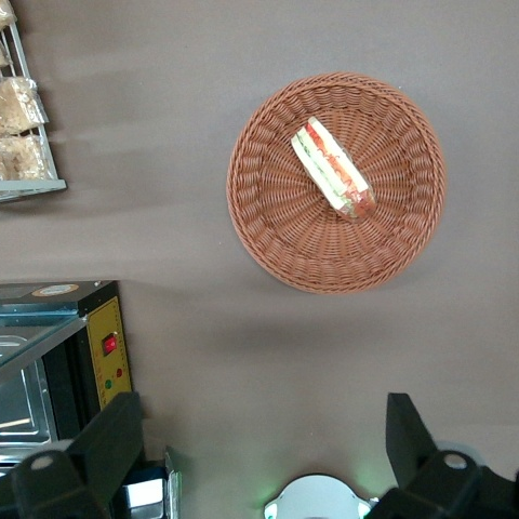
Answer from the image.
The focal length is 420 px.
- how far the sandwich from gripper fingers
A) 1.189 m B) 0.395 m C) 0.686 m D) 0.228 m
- B
